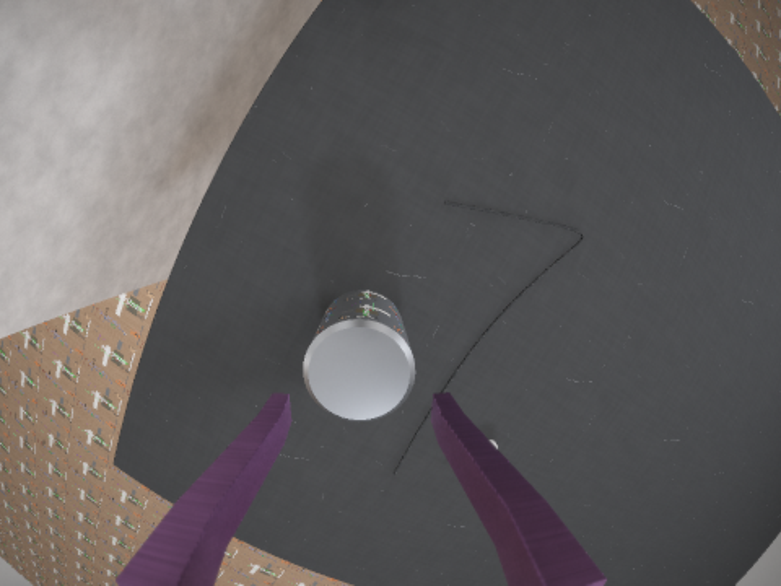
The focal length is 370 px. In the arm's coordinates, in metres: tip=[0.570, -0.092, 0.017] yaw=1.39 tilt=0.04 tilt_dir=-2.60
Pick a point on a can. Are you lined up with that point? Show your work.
Can: pixel (360, 358)
Going straight down, the gripper lands at: (364, 351)
Gap right in the picture ≈ -0.002 m
Gap up in the picture ≈ -0.005 m
Picture right, in the arm's axes = (cos(yaw), sin(yaw)) = (cos(1.39), sin(1.39)) = (0.180, 0.984)
Picture up, in the arm's axes = (-sin(yaw), cos(yaw)) = (-0.984, 0.180)
Move = gap right × picture right + gap up × picture up = -0.002 × (0.180, 0.984) + (-0.005) × (-0.984, 0.180) = (0.005, -0.003) m
New position = tip + move = (0.570, -0.092) + (0.005, -0.003) = (0.575, -0.095) m
Length of the move = √(0.005² + (-0.003)²) = 0.006 m
Lined up (within 0.02 m)? 0.006 < 0.02, so yes
